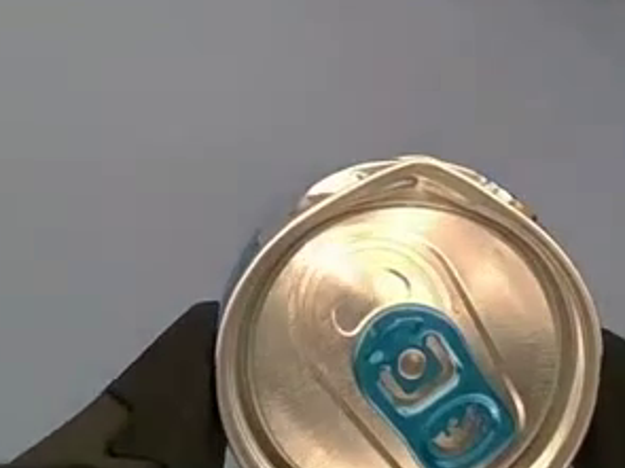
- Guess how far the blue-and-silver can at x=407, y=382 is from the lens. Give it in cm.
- Somewhere near 8.8 cm.
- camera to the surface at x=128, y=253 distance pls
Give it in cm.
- It's 28.4 cm away.
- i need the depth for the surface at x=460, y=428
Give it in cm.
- I'd estimate 8.8 cm.
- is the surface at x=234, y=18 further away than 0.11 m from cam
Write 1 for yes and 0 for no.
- 1
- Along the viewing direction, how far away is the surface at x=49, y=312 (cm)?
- That's 28.8 cm.
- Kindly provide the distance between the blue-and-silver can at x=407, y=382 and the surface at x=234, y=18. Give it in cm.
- They're about 22.6 cm apart.
